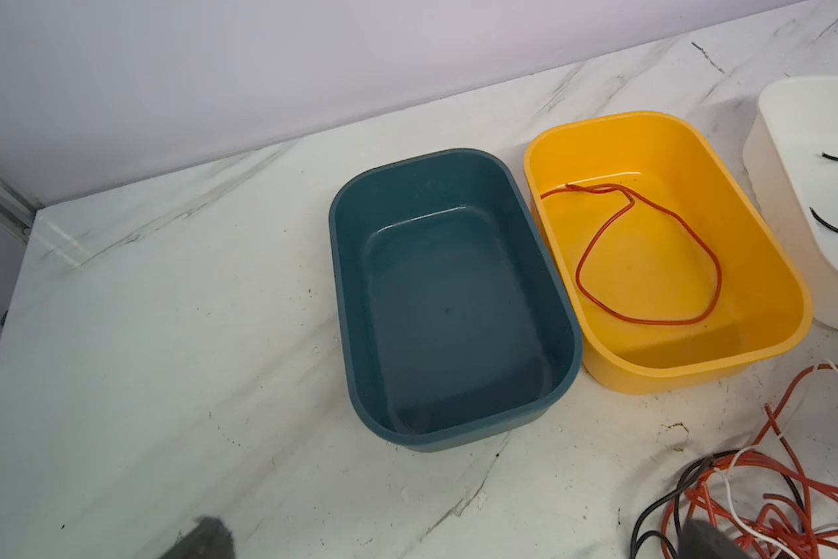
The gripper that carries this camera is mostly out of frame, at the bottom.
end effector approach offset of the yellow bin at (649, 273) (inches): 11.9
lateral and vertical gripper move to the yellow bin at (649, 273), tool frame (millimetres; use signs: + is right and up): [175, -77]
